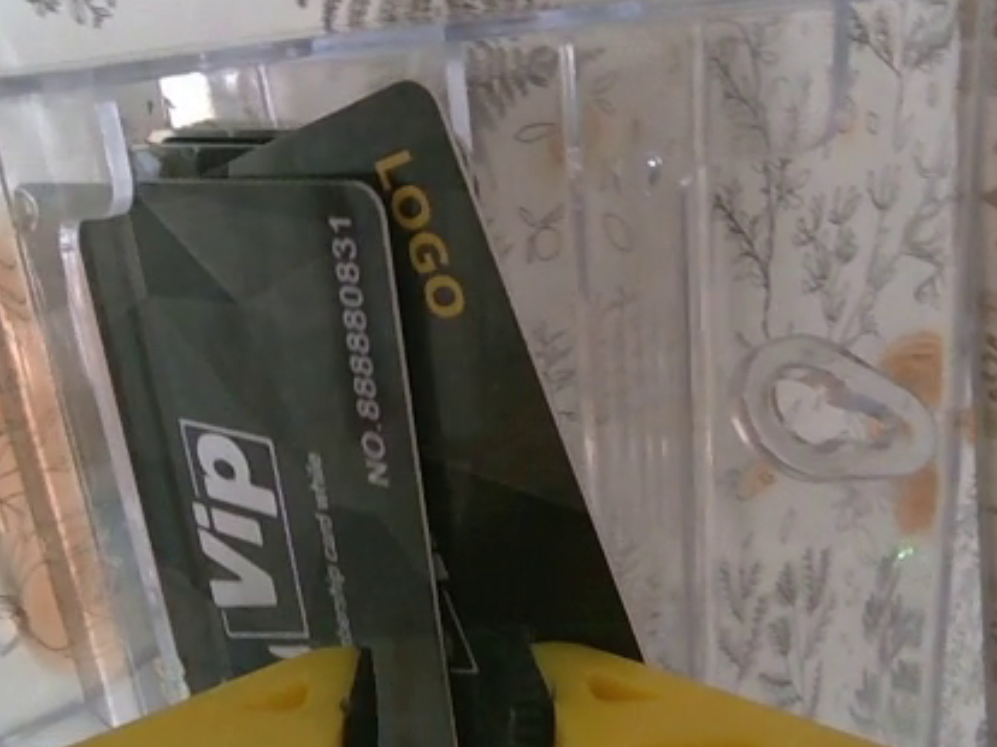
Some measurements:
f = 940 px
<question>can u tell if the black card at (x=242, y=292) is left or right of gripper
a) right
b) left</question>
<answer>b</answer>
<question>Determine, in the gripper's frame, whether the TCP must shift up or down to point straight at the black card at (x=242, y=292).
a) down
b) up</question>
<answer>b</answer>
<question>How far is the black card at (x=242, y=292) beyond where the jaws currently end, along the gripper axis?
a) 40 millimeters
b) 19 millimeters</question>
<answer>b</answer>
